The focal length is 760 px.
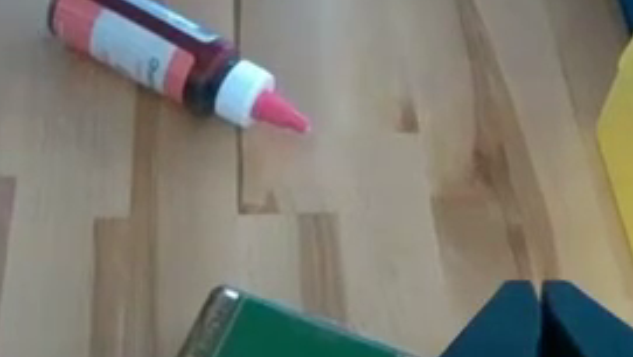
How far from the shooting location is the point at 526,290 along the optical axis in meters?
0.099

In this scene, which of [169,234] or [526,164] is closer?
[169,234]

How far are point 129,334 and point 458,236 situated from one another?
14.5 cm

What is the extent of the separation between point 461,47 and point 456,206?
0.101 m

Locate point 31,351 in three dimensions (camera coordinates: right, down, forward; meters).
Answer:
(-0.103, 0.064, 0.309)

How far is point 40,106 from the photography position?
0.364m

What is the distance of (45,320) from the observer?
0.316 metres

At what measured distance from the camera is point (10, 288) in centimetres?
32.1

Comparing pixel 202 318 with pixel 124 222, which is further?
pixel 124 222

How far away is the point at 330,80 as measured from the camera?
0.389 meters

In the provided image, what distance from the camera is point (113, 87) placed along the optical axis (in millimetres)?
373

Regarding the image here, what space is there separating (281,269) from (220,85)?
8.4 centimetres

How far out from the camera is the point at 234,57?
350 millimetres

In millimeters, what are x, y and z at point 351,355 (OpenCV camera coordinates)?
(13, 63, 274)

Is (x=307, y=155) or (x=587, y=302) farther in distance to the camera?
(x=307, y=155)

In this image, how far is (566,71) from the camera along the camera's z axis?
410mm

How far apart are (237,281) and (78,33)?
0.127 meters
